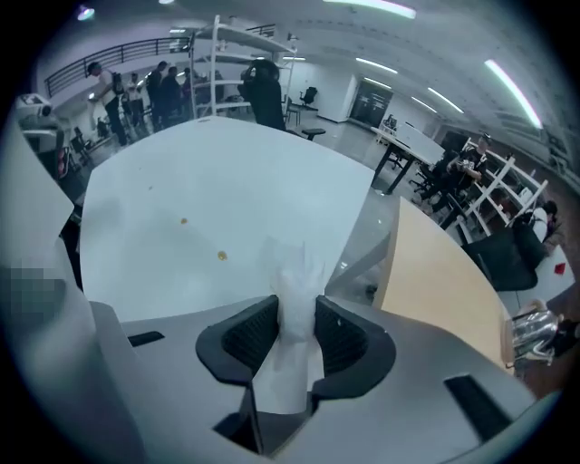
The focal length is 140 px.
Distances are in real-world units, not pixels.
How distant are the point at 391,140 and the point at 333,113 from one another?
5028 mm

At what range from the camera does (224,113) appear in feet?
5.06

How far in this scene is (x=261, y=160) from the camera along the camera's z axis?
0.27 m

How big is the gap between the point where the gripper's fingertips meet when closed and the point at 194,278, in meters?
0.10

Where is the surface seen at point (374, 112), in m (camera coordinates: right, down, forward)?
(3.608, -5.452, 4.584)

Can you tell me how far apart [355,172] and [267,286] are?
0.33m

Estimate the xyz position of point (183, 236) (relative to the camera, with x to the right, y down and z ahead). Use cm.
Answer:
(-13.4, 0.7, 13.6)

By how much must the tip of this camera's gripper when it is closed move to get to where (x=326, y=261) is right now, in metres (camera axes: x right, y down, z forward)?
(0.042, -0.018, 0.048)

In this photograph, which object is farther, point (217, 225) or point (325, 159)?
point (325, 159)

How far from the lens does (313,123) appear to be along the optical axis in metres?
3.90

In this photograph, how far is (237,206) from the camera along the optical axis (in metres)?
0.18

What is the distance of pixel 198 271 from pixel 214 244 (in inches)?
1.37

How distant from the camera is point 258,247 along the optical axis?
0.15 meters

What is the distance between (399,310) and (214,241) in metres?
0.24

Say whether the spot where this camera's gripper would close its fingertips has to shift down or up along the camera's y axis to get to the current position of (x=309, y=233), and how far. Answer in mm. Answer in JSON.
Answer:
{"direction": "up", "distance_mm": 50}

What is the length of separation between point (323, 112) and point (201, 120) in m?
6.56

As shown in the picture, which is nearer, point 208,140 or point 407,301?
point 407,301

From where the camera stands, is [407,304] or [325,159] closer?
[407,304]

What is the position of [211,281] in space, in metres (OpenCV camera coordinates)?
(-0.082, 0.049, 0.117)

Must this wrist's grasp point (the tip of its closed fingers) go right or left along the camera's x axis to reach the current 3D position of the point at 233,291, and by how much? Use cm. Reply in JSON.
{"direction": "left", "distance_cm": 5.2}

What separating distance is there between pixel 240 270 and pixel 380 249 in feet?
1.21

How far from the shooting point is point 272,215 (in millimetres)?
181

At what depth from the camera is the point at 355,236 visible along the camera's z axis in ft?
4.35

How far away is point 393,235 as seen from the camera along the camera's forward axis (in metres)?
0.23

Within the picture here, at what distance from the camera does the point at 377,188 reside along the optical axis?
1.93 m

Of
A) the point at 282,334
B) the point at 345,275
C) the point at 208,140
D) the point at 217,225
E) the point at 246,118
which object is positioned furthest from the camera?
the point at 246,118

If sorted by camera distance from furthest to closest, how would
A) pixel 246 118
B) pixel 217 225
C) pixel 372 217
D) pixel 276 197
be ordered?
pixel 246 118 > pixel 372 217 > pixel 276 197 > pixel 217 225
